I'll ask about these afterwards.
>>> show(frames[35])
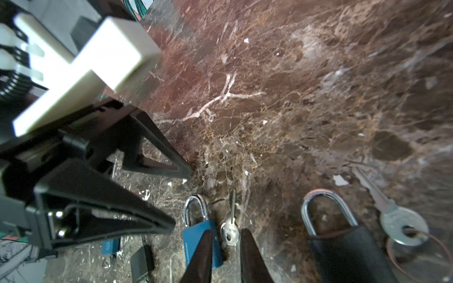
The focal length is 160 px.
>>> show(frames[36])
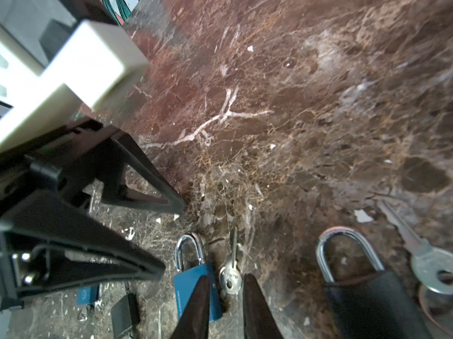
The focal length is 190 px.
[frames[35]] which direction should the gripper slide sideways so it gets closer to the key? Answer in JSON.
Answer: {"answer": "right"}
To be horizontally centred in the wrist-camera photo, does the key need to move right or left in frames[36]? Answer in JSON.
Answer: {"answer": "left"}
